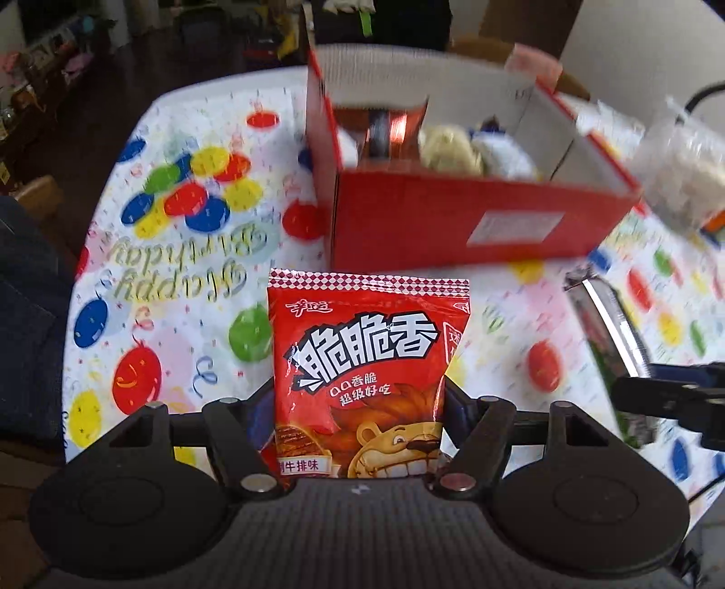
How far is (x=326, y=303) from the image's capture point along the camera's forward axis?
0.144m

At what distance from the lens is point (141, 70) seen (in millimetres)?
1969

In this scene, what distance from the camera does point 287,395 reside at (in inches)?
5.05

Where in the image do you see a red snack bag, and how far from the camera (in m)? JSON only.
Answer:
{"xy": [363, 376], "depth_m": 0.132}

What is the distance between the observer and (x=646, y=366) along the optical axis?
0.138 m

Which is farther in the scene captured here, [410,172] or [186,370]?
[186,370]

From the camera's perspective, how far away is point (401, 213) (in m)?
0.202

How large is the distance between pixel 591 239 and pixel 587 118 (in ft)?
1.523

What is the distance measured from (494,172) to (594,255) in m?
0.152

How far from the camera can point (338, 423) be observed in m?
0.125

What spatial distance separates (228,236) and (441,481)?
0.862 feet

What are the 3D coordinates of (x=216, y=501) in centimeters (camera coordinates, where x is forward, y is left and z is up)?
(5.2, 2.7, -3.7)

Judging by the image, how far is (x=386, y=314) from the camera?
142 mm

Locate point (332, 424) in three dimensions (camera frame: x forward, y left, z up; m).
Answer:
(0.125, 0.010, -0.047)

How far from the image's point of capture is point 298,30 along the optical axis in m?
1.449

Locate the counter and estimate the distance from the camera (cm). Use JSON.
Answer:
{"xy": [181, 290], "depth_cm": 24.2}

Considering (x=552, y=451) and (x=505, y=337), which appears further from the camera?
(x=505, y=337)

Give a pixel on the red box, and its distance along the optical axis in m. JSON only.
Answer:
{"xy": [476, 218], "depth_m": 0.217}

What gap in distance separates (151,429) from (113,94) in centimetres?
299.2

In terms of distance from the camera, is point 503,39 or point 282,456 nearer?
point 282,456
